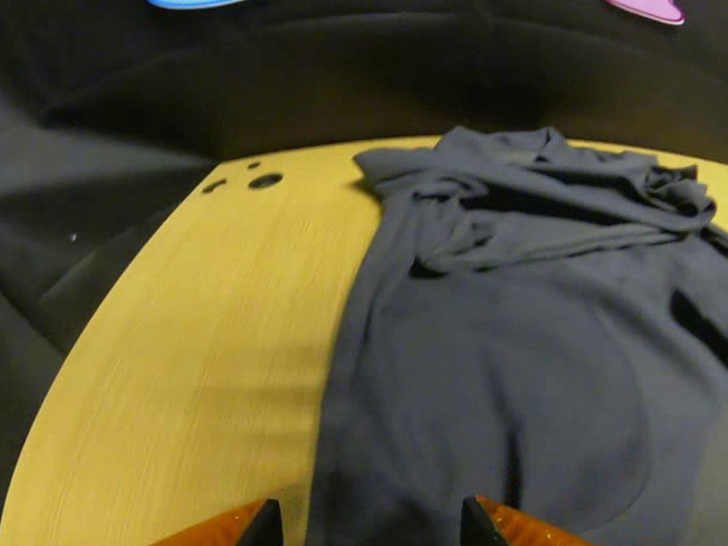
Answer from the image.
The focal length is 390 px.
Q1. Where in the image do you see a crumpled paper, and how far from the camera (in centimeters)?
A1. I can't see the crumpled paper here.

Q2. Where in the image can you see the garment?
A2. (x=553, y=376)

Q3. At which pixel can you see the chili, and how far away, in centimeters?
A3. The camera can't see the chili from here.

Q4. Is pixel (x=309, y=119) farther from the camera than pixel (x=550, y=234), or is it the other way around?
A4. pixel (x=309, y=119)

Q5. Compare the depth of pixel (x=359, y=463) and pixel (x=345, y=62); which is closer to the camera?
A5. pixel (x=359, y=463)

